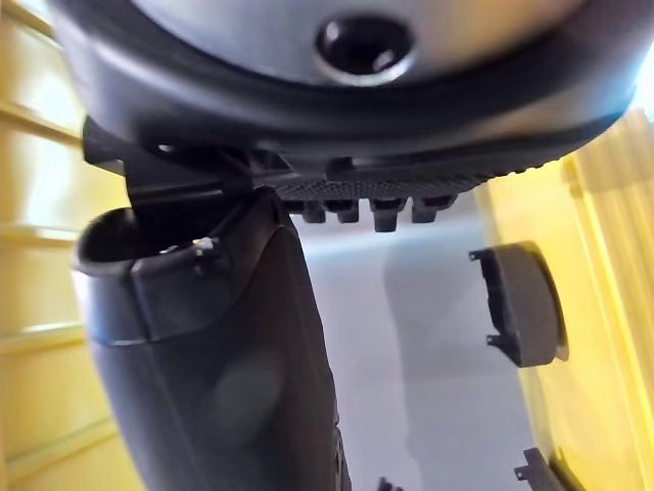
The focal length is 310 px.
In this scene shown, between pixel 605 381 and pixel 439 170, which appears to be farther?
pixel 605 381

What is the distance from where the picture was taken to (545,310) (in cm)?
27.9

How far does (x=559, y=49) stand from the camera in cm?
4.6

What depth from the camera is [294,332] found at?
0.228 ft

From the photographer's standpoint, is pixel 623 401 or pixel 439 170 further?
pixel 623 401

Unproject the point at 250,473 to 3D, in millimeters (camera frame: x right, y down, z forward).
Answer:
(-17, 46, 64)

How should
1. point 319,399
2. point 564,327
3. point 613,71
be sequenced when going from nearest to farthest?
point 613,71 → point 319,399 → point 564,327

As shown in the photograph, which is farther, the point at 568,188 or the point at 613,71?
the point at 568,188

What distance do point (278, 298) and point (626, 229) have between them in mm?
201

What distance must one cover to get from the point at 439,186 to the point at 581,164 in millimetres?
150

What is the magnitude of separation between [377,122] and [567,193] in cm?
21.2

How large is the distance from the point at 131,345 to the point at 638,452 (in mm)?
266

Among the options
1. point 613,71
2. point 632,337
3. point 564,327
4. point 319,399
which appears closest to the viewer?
point 613,71

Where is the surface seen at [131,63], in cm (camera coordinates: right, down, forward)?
(-3.1, -2.9, 4.8)

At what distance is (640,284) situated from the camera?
167mm

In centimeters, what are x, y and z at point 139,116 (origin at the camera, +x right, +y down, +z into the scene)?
(-3.4, -2.4, 5.5)

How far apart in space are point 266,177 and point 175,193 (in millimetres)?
24

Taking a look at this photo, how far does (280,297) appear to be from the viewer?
67mm

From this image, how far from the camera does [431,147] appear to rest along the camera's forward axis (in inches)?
2.27

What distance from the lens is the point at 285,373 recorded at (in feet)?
0.208

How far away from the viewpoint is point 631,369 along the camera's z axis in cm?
17.5

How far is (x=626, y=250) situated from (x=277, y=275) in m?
0.200

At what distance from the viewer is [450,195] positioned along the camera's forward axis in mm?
95
